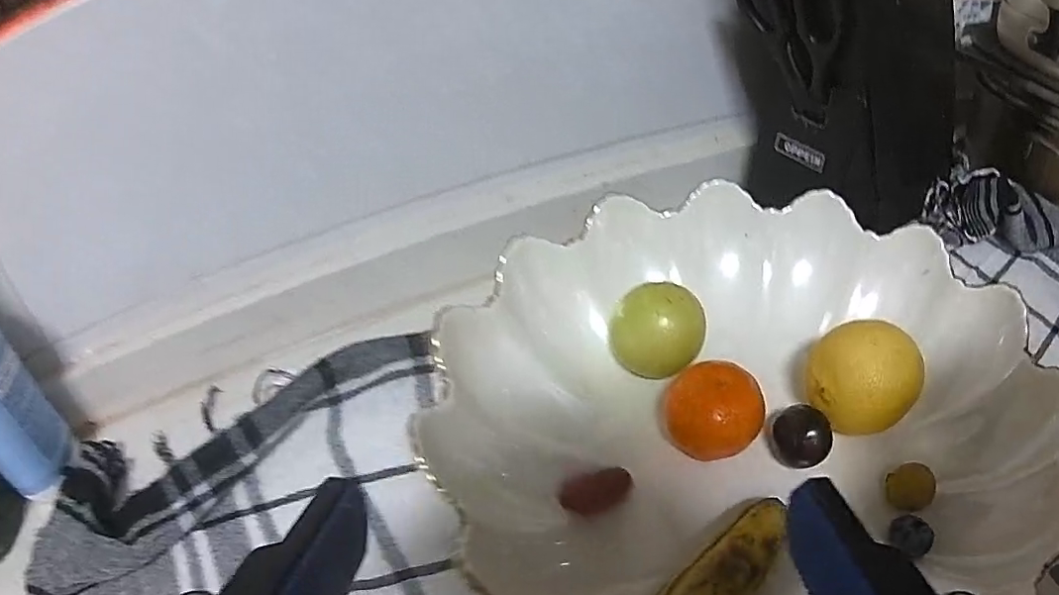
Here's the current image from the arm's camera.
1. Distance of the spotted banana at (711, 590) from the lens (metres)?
0.190 metres
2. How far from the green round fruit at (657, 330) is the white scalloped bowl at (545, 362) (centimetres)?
5.7 centimetres
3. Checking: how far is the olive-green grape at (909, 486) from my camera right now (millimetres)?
231 millimetres
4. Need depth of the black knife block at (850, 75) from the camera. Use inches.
12.4 inches
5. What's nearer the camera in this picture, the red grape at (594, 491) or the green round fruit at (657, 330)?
The red grape
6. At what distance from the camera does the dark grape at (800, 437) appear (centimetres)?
25.5 centimetres
